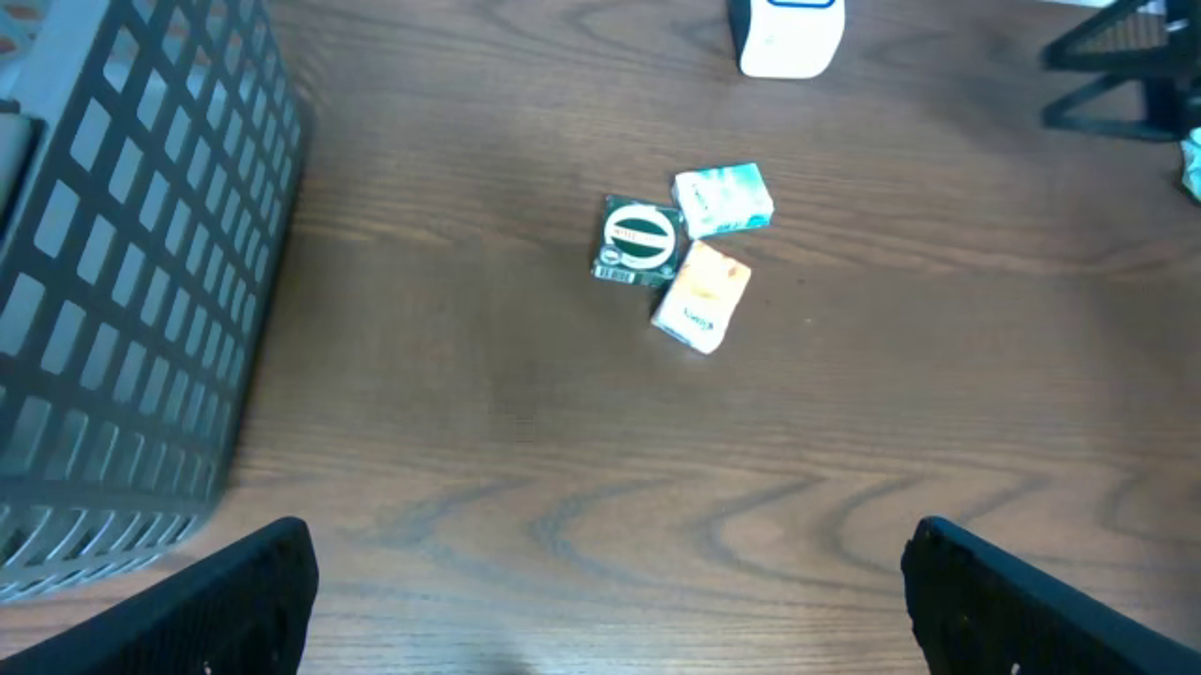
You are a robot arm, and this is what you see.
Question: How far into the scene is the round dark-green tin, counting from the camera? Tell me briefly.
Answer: Roughly 478 mm from the viewpoint.

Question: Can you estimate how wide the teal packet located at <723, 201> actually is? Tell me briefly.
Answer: Close to 74 mm.

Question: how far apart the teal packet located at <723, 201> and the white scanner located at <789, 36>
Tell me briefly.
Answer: approx 182 mm

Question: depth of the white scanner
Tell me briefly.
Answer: Roughly 543 mm.

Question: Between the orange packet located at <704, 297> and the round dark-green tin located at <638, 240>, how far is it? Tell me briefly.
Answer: 68 mm or so.

